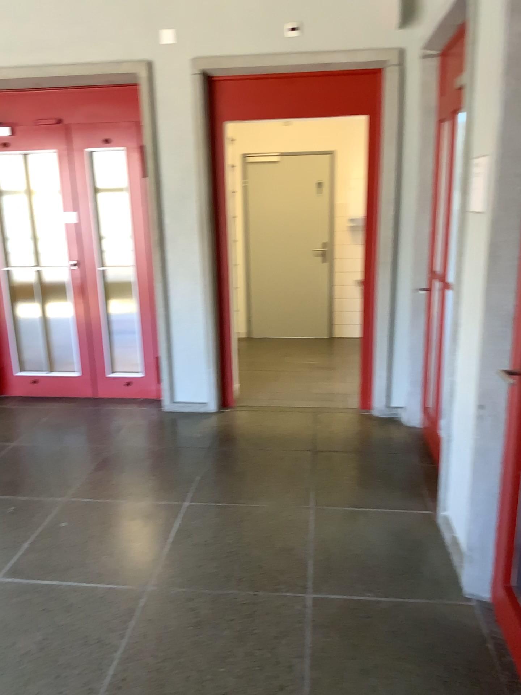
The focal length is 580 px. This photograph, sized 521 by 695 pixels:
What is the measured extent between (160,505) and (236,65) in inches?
110

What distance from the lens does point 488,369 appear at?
206 cm

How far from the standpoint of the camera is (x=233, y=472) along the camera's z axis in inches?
134

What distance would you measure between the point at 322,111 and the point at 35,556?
3.15 m

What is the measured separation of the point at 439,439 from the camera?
9.33 feet

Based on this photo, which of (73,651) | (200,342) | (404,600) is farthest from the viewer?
(200,342)

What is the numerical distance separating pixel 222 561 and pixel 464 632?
3.35 ft

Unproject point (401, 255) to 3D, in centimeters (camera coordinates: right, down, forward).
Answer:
(98, -59, 399)

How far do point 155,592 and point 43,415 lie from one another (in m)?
2.38

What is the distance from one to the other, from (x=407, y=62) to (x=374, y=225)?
3.38 feet

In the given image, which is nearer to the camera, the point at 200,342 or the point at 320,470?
the point at 320,470

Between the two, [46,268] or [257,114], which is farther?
[46,268]

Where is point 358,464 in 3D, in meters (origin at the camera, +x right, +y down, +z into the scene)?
(0.60, 0.75, 3.47)

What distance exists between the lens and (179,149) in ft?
12.9

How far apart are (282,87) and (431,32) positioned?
3.71 ft

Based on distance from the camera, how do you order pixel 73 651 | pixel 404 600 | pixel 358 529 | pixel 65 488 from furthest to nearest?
pixel 65 488
pixel 358 529
pixel 404 600
pixel 73 651

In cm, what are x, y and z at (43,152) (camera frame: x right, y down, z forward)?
(-161, -140, 430)

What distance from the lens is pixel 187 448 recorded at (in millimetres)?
3740

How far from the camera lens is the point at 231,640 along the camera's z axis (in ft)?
6.92

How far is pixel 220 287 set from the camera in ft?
13.8

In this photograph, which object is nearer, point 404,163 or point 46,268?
point 404,163

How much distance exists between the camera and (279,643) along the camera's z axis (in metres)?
2.09

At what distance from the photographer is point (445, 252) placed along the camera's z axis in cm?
310
